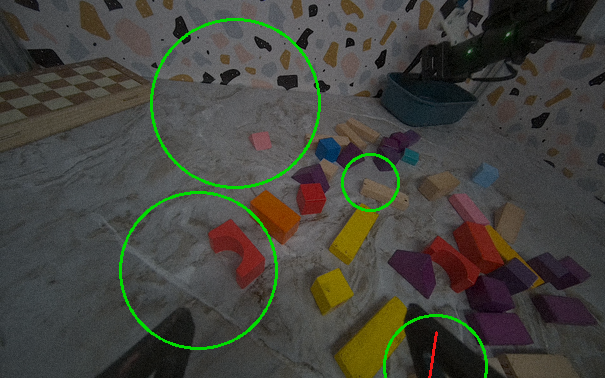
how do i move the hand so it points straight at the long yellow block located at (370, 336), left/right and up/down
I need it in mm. Approximately 65 millimeters right and 108 millimeters down.
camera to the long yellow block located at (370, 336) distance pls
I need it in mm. 194 millimeters or so.
